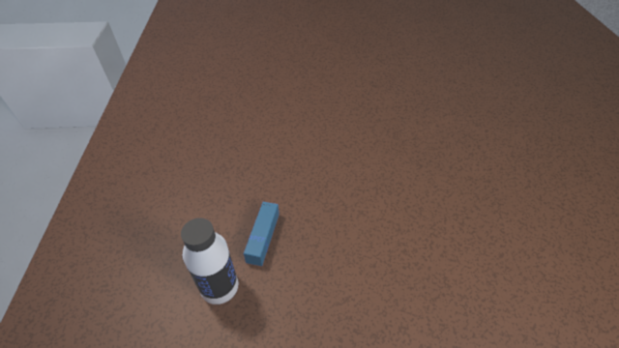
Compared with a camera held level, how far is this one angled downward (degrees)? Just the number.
48
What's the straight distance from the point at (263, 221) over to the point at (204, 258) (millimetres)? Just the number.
122
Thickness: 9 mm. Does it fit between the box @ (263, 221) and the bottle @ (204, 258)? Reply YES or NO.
YES.
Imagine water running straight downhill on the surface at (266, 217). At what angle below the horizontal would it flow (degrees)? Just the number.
1
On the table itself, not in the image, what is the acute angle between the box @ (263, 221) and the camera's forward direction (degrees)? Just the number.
12
